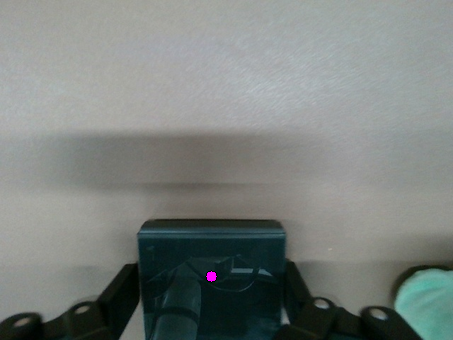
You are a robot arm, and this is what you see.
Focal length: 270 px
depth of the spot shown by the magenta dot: 13.3cm
